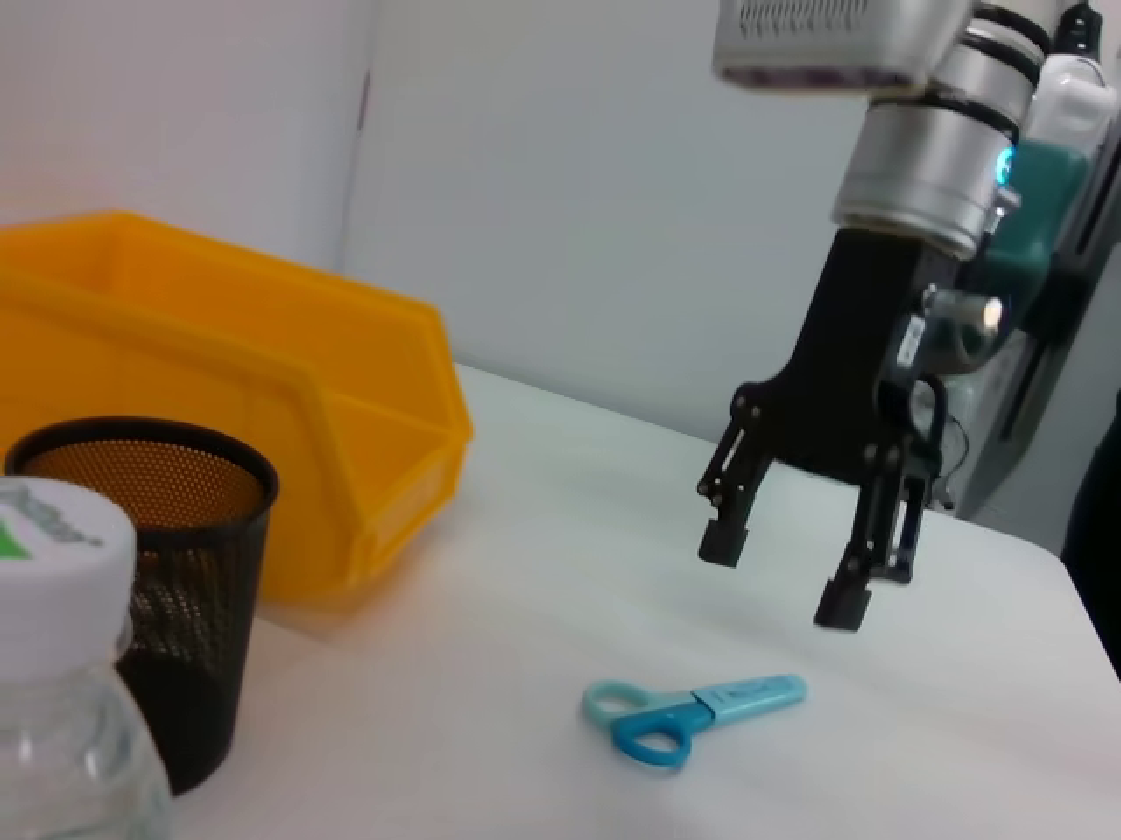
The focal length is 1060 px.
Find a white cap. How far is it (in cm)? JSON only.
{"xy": [67, 541], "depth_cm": 15.8}
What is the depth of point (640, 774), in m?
0.43
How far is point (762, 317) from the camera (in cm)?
82.7
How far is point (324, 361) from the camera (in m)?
0.56
